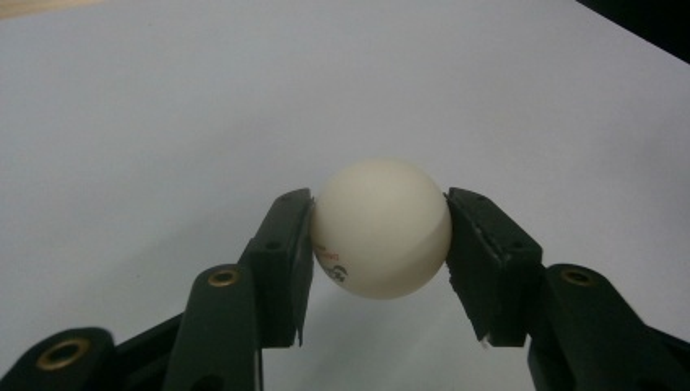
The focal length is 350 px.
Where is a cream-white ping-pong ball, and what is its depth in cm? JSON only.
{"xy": [379, 228], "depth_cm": 7.1}
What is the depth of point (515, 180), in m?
0.219
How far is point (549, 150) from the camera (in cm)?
24.0
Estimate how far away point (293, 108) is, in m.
0.219
